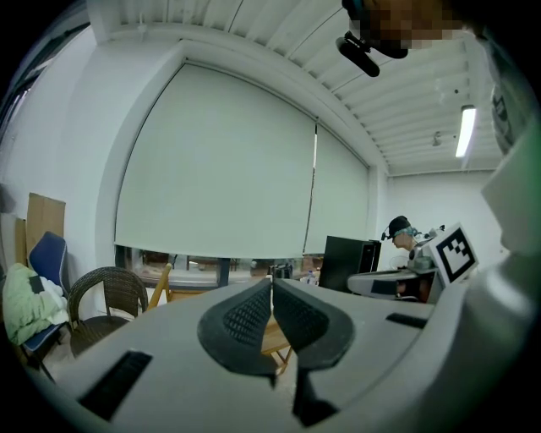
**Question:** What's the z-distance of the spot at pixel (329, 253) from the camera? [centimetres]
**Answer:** 115.2cm

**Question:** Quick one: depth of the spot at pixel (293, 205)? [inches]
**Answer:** 52.5in

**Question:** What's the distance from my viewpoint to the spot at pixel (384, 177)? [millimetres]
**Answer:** 2649mm

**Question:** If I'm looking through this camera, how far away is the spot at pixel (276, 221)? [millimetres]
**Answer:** 1234mm

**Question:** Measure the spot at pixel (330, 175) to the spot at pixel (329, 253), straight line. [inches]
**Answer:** 44.2in

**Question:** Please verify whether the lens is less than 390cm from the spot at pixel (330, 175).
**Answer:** yes

